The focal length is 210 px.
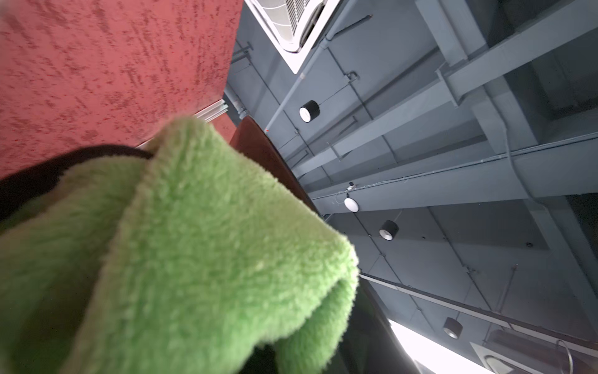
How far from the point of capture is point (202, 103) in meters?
0.700

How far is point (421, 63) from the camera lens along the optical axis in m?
1.964

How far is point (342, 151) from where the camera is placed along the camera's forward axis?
2.703 m

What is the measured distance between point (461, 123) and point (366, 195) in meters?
1.229

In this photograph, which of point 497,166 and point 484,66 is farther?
point 497,166

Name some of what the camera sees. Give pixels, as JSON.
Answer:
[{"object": "cloth", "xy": [194, 242]}]

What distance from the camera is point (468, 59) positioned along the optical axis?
1.377 m

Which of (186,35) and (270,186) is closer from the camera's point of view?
(270,186)

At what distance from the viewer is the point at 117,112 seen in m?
0.458

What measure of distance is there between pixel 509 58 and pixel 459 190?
991 mm

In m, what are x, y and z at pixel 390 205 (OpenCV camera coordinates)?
(1.146, 0.230, 2.575)

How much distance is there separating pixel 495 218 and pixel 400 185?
1.115m

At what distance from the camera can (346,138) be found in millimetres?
2520

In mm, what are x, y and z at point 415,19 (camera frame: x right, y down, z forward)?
(1036, -1353, 1817)

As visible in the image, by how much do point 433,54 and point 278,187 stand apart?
2.436 m

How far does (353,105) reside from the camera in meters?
2.725

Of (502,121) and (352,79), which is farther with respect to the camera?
(352,79)

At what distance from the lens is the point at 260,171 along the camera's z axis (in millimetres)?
69
